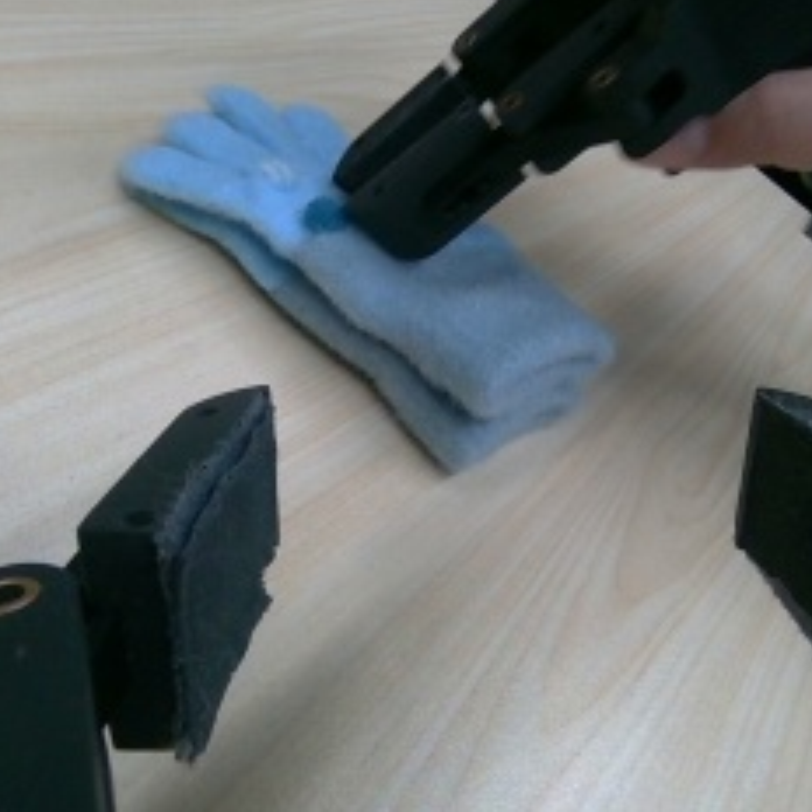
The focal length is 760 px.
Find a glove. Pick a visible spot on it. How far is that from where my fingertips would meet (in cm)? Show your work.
Where the fingertips would meet: at (509, 442), depth ≈ 11.4 cm
Glove: at (470, 330), depth ≈ 18.2 cm
Forward = object depth - fingertip depth = 18.2 - 11.4 = 6.8 cm
Right of the fingertips ≈ -0.3 cm
Down from the fingertips ≈ -2.2 cm
Total distance = sqrt(forward^2 + right^2 + down^2) = sqrt(6.8^2 + (-0.3)^2 + (-2.2)^2) = 7.2 cm
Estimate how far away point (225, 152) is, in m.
0.206
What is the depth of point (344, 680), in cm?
14.4
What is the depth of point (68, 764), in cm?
4.9
